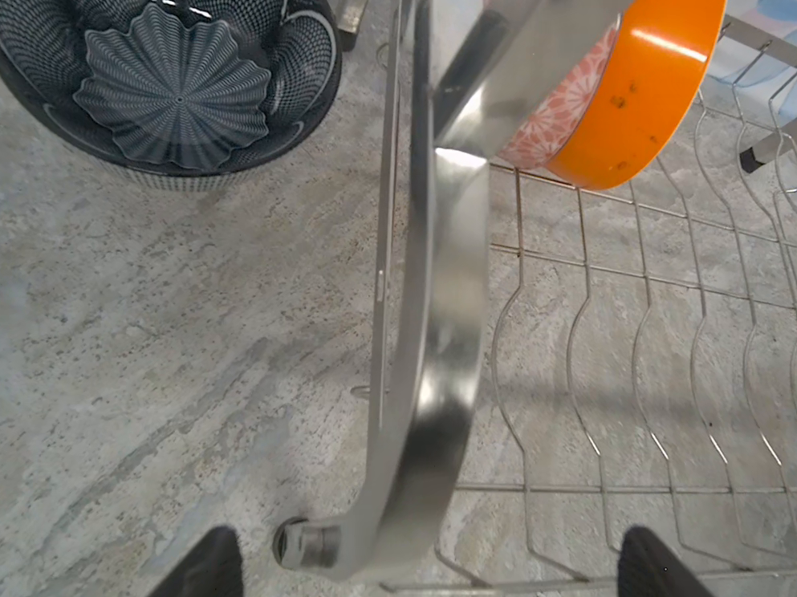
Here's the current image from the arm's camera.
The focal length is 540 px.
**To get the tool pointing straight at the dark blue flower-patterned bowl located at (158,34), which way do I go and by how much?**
116 mm to the left, 59 mm up.

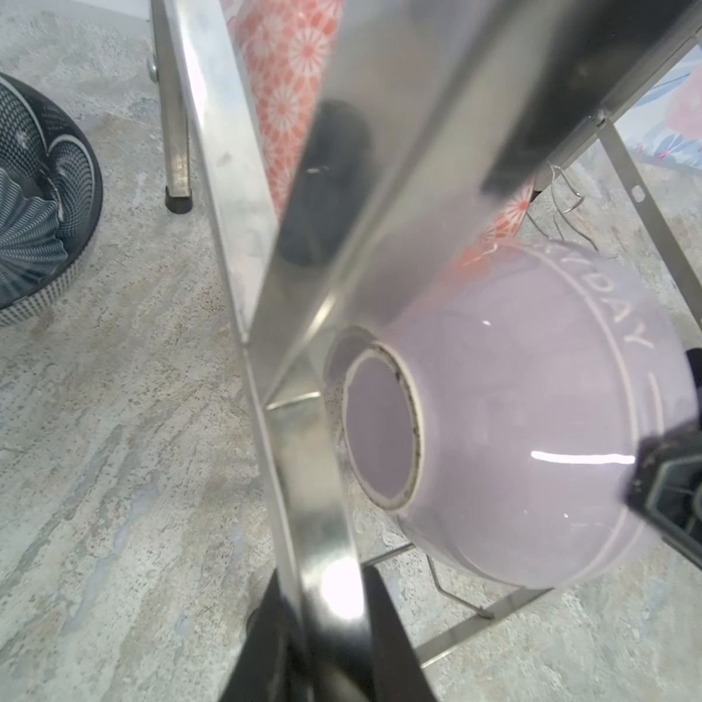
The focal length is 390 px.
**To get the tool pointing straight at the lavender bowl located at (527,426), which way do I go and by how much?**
49 mm to the right, 30 mm up.

